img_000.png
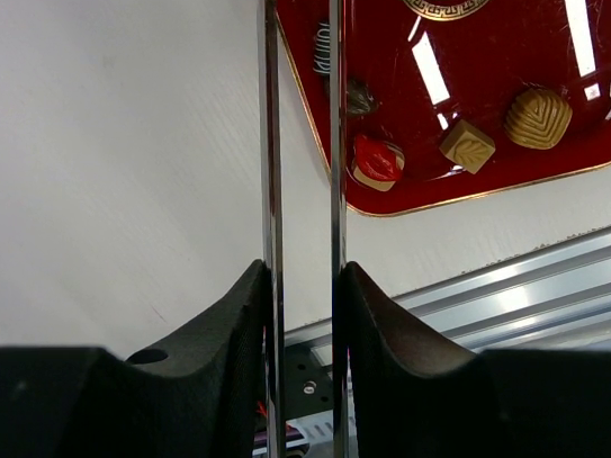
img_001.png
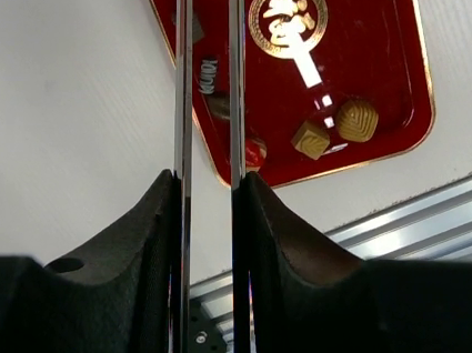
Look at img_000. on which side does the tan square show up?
right
